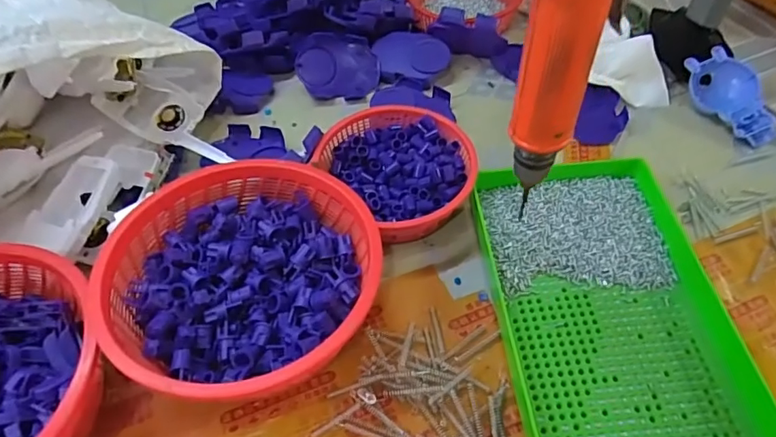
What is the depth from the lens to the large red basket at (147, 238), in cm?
37.7
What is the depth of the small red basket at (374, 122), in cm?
45.9
